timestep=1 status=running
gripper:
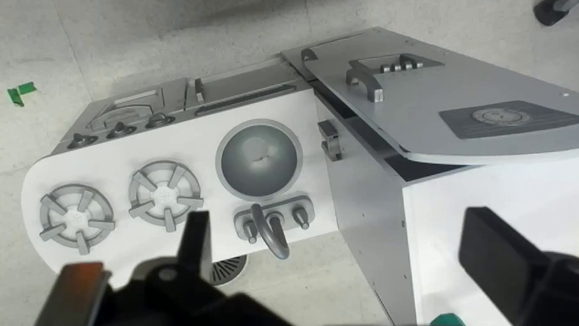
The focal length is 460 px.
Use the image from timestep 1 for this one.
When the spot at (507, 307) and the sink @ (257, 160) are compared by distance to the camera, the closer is the spot at (507, 307).
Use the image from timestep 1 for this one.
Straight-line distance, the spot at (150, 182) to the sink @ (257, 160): 21.1 cm.
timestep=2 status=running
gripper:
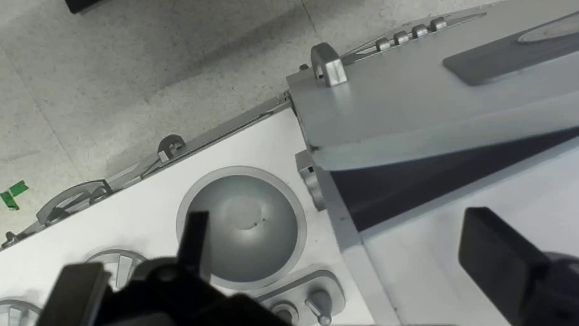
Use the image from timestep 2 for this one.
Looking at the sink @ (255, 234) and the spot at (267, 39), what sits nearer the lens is the sink @ (255, 234).
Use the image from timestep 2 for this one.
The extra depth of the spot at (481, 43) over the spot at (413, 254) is 7.4 cm.
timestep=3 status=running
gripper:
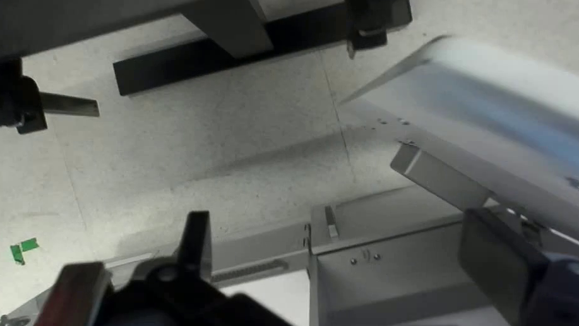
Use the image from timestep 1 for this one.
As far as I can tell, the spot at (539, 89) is 61.6 cm from the camera.
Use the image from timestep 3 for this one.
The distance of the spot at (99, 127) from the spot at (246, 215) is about 39.0 cm.
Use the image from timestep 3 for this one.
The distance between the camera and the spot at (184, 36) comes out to 100.4 cm.
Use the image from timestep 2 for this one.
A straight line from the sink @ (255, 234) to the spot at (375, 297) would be 44.9 cm long.
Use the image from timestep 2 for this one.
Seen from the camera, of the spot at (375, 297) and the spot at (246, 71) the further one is the spot at (246, 71).
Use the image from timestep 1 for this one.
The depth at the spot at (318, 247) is 152.0 cm.
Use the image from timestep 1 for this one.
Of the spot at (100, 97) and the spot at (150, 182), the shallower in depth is the spot at (150, 182).
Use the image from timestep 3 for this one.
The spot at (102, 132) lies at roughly 102.5 cm from the camera.
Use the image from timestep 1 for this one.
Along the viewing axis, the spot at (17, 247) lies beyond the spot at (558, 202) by 79.0 cm.
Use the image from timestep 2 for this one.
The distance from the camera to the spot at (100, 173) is 104.4 cm.
